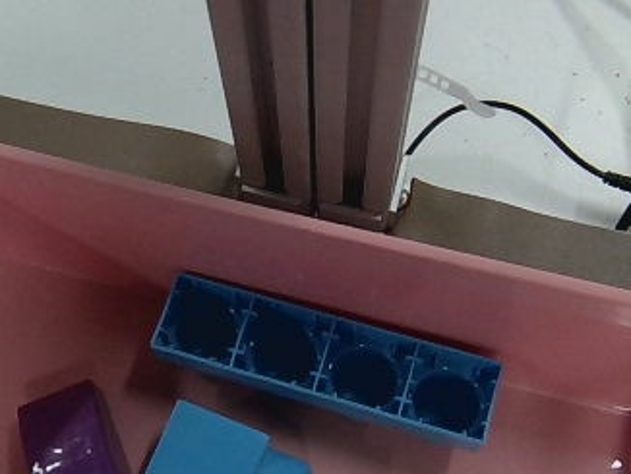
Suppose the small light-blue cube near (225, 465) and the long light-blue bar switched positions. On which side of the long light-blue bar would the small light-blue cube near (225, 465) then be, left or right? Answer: Right
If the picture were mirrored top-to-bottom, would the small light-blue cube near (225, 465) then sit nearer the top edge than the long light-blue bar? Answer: Yes
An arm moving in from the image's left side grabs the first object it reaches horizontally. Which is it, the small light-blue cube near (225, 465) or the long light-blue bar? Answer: The small light-blue cube
